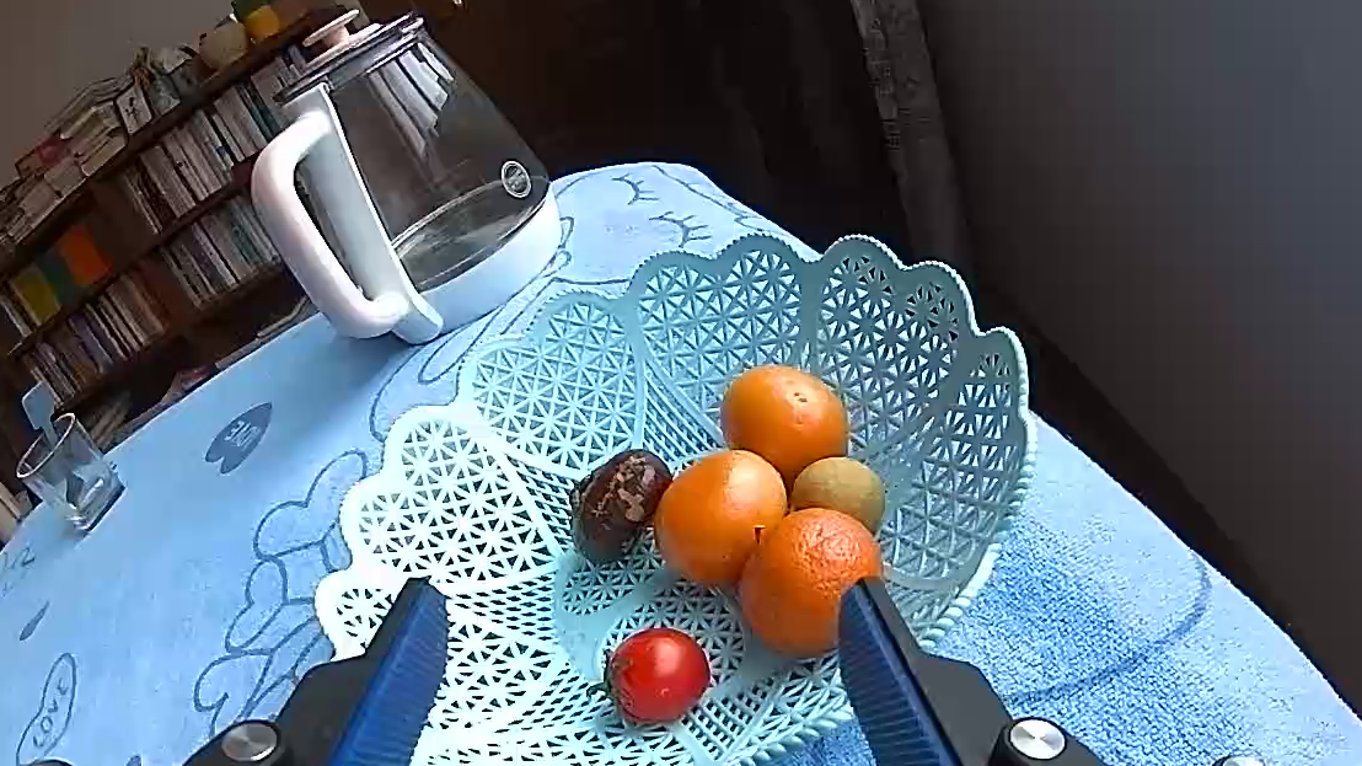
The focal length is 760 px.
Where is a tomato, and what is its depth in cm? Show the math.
Position in the image: (654, 674)
Edges: (620, 708), (693, 640)
Size in the image = sqrt((693 - 620)^2 + (708 - 640)^2) = 100 px
Actual size: about 2.6 cm
Depth = focal length * actual size / size in the image = 760 * 2.6 / 100 = 19.8 cm
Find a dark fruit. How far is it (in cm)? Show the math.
Position in the image: (614, 503)
Edges: (577, 546), (652, 453)
Size in the image = sqrt((652 - 577)^2 + (546 - 453)^2) = 119 px
Actual size: about 3.8 cm
Depth = focal length * actual size / size in the image = 760 * 3.8 / 119 = 24.3 cm
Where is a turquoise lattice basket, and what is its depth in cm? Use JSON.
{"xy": [462, 503], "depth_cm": 27.3}
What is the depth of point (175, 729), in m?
0.270
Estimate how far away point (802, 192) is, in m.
1.319
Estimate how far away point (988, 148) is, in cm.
99.9
